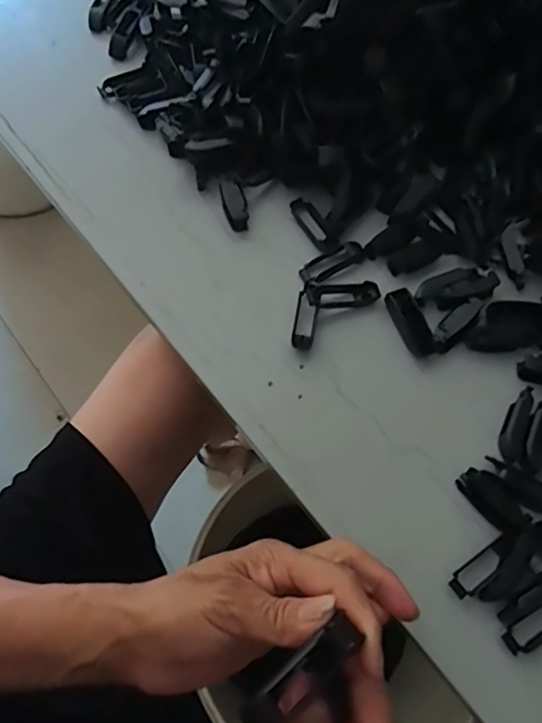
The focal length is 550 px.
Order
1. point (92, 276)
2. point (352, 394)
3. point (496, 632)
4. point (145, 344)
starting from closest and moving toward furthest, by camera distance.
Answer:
point (496, 632) < point (352, 394) < point (145, 344) < point (92, 276)

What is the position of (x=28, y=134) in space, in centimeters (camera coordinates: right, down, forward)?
(-21.4, -20.0, 48.1)

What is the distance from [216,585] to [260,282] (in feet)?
0.78

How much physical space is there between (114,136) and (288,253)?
0.20m

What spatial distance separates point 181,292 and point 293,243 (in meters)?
0.10

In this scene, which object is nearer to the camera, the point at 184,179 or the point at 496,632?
the point at 496,632

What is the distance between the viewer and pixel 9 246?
1.10 meters

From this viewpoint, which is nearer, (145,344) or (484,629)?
(484,629)

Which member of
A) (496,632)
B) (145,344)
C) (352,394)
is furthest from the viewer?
(145,344)

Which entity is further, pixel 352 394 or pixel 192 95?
pixel 192 95

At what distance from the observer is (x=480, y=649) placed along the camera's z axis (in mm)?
327

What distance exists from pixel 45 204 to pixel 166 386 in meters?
0.79

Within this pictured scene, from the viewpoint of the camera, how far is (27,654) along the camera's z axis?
28.1cm

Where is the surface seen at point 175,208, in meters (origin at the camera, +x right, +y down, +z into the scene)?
(-0.081, -0.129, 0.461)

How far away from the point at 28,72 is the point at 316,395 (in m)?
0.41

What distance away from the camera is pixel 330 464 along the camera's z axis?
1.233 feet

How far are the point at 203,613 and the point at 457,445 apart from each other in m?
0.21

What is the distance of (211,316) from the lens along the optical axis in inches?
16.60

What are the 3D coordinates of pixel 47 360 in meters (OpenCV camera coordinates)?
(-0.413, -0.002, 1.008)

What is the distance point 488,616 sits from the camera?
1.094ft

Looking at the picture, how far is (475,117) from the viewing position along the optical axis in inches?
17.55

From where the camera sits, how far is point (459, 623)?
33.4 cm

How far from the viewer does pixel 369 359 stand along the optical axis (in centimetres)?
39.9
